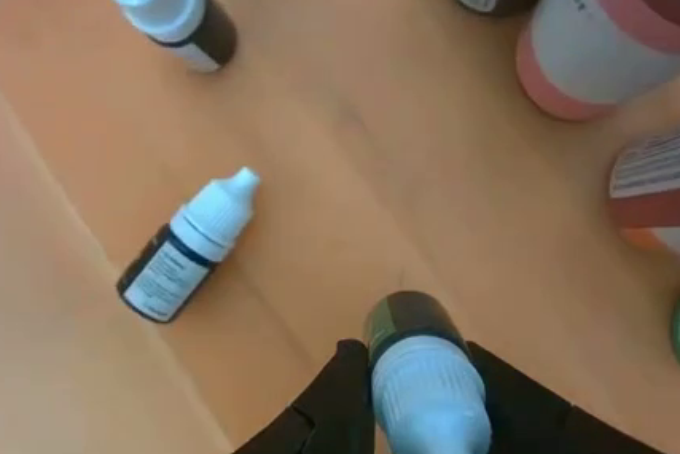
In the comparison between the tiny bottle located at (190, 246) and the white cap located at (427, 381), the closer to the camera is the white cap.
